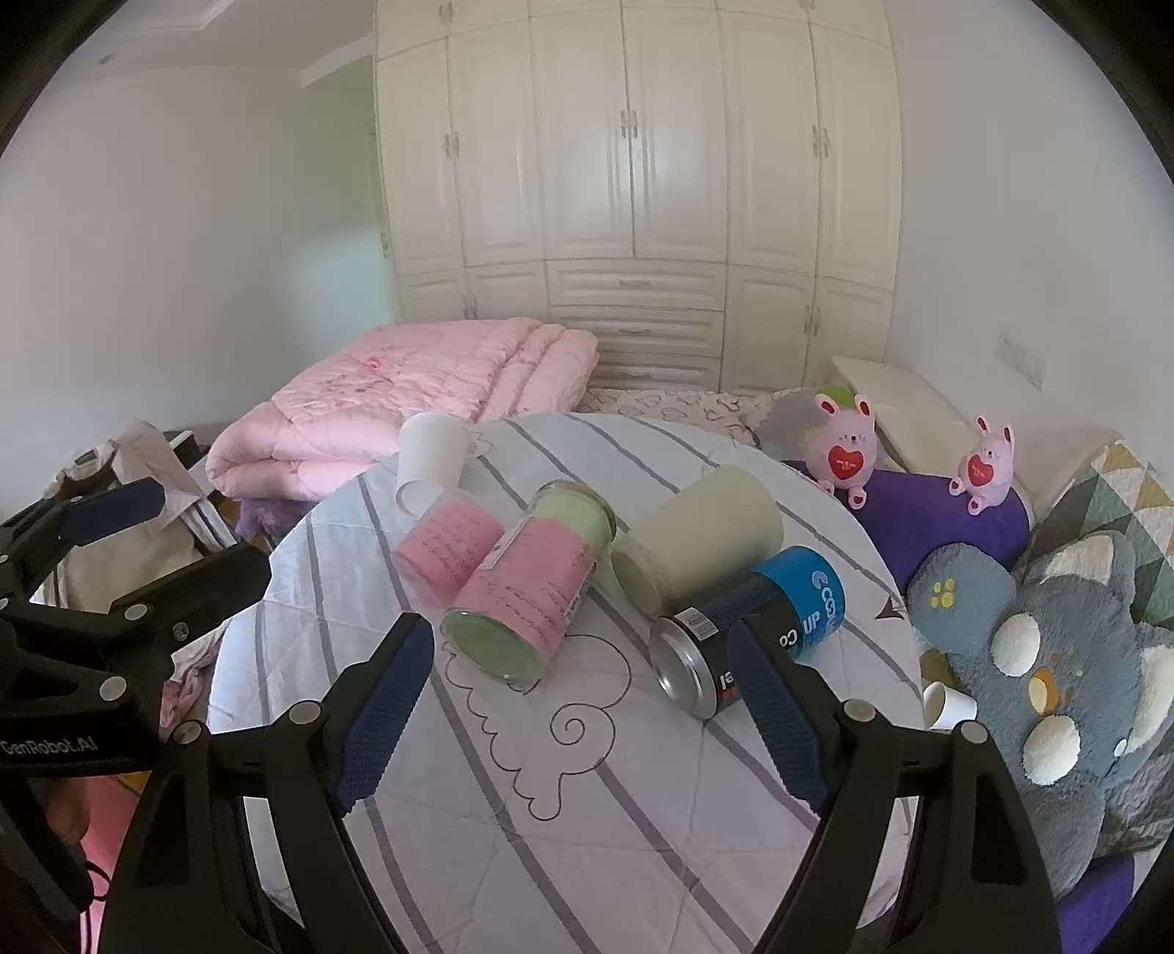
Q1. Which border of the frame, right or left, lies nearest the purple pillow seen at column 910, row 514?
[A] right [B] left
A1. A

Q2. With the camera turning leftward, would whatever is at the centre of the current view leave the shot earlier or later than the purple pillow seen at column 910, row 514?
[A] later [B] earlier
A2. A

